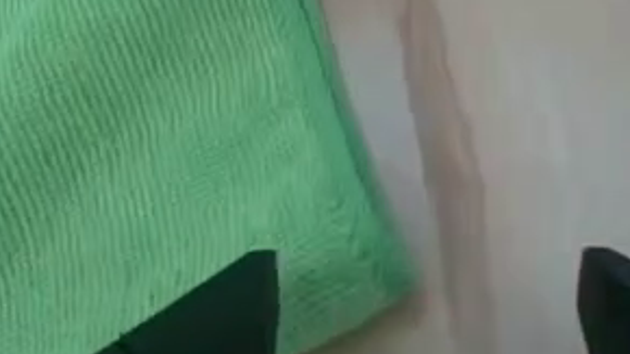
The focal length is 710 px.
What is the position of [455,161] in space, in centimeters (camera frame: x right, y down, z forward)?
(2.7, -0.3, 13.4)

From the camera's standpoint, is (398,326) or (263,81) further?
(263,81)

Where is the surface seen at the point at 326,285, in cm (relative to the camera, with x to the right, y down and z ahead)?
(0.3, 2.0, 13.3)

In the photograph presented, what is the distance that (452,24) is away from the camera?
0.147m

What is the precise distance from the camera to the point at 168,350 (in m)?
0.073

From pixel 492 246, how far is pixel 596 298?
0.099 ft

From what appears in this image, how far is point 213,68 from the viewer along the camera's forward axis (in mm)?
163

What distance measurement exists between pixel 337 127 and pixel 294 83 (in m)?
0.016

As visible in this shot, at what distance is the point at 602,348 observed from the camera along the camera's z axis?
0.310ft

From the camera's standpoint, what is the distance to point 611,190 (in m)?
0.122

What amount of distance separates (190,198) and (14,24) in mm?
73

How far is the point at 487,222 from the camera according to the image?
128mm

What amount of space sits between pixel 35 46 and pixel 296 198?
0.080m

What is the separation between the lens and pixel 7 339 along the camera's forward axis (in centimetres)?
15.1

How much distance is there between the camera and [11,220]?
0.163 meters

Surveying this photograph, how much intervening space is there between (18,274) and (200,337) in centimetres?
9.6

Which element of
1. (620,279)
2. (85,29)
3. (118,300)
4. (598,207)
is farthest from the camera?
(85,29)

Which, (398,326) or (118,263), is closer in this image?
(398,326)

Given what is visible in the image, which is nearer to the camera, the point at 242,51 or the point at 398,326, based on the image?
the point at 398,326

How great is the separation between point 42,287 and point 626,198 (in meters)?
0.119

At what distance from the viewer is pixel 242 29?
164mm

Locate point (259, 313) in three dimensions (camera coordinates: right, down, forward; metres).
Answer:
(-0.007, 0.017, 0.091)

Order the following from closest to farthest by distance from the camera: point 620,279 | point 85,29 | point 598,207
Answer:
point 620,279, point 598,207, point 85,29
